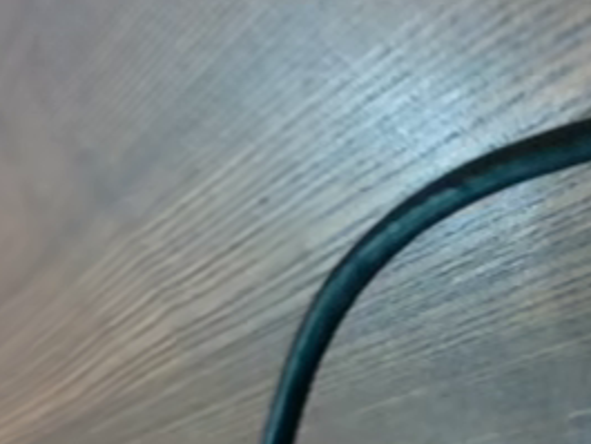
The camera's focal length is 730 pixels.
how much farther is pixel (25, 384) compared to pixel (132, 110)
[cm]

roughly 9.8 centimetres

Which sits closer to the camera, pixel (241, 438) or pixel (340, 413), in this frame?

pixel (340, 413)

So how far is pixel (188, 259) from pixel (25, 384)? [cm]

roughly 13.2 centimetres

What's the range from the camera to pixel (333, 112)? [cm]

roughly 16.3 centimetres

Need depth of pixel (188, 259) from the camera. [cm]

roughly 21.4 centimetres

